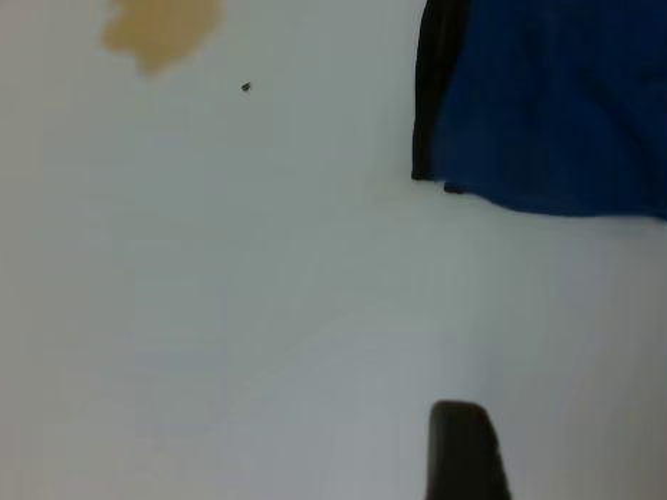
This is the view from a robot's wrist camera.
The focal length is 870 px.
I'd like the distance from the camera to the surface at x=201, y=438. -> about 36.5 centimetres
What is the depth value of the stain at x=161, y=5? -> about 40.0 centimetres
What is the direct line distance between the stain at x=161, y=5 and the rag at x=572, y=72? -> about 18.6 centimetres
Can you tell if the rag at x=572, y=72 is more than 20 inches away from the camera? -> no
